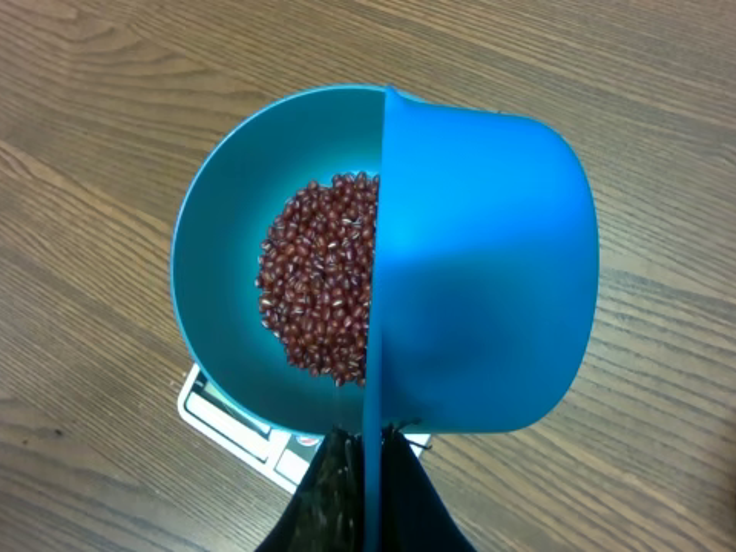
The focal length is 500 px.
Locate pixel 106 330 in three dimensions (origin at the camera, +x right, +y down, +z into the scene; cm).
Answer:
(-18.9, 3.9, 36.1)

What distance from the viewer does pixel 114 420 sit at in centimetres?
35.0

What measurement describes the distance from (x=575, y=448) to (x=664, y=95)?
0.756ft

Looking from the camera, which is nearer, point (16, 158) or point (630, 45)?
point (630, 45)

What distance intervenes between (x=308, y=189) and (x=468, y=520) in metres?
0.22

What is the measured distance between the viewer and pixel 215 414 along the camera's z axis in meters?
0.32

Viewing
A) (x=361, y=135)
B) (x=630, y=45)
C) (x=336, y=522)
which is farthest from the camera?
(x=630, y=45)

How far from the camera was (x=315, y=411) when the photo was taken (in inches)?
9.83

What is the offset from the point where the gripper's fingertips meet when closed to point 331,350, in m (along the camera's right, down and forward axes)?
(-0.021, 0.007, 0.182)

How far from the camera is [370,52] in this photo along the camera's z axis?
35.4cm

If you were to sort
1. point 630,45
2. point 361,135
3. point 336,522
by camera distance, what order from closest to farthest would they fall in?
point 336,522 → point 361,135 → point 630,45

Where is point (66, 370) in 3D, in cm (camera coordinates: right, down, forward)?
(-21.8, 6.8, 36.2)

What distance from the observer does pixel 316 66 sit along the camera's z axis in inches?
14.18

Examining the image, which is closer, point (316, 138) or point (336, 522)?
point (336, 522)

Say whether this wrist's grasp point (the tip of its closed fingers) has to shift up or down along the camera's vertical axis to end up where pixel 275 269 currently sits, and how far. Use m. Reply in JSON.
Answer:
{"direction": "up", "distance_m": 0.038}

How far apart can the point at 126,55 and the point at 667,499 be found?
0.48 metres

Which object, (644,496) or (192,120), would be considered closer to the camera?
(644,496)

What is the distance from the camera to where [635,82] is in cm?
31.8

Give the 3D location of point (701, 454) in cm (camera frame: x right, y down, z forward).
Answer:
(19.3, 10.4, 28.2)

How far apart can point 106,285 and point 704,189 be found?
410 millimetres

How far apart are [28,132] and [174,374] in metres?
0.23

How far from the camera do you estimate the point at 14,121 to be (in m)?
0.40

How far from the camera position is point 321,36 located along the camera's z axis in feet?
1.19

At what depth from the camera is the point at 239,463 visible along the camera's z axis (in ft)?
1.08

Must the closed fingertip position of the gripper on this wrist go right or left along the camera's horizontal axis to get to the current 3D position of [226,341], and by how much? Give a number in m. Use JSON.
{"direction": "left", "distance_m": 0.076}

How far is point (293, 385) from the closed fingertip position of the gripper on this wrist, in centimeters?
18.0

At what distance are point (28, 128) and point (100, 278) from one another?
0.473ft
